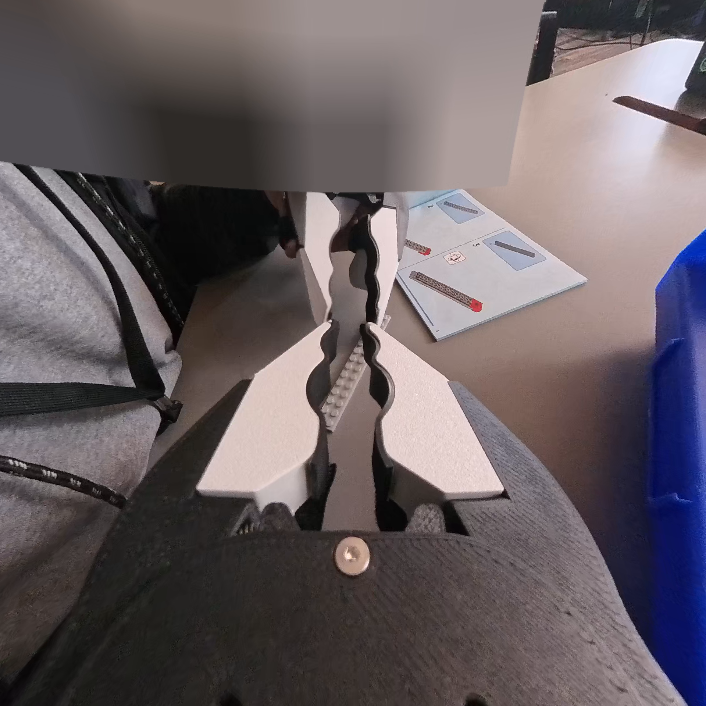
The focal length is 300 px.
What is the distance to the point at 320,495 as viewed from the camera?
185mm

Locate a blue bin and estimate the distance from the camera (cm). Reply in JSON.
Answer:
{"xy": [680, 382], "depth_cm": 13.0}

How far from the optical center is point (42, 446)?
16.6 centimetres

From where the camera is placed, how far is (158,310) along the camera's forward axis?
0.943 feet

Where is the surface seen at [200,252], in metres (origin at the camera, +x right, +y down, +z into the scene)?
(-0.180, -0.119, 0.349)

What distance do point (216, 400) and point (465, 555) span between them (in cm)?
24.7

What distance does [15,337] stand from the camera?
166 mm

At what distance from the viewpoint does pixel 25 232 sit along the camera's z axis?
0.581 ft

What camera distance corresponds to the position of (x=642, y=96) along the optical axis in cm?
38.0

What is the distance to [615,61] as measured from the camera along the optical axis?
0.47m

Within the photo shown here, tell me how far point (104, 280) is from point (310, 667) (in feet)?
0.89

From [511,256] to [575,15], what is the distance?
1.35 m

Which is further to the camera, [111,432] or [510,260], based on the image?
[510,260]

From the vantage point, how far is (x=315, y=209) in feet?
0.68

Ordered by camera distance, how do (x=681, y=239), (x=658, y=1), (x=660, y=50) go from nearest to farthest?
(x=681, y=239)
(x=660, y=50)
(x=658, y=1)

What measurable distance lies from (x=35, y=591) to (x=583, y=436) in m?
0.33

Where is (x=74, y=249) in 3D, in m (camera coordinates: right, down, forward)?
(-0.192, -0.072, 0.204)

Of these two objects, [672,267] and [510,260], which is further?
[510,260]
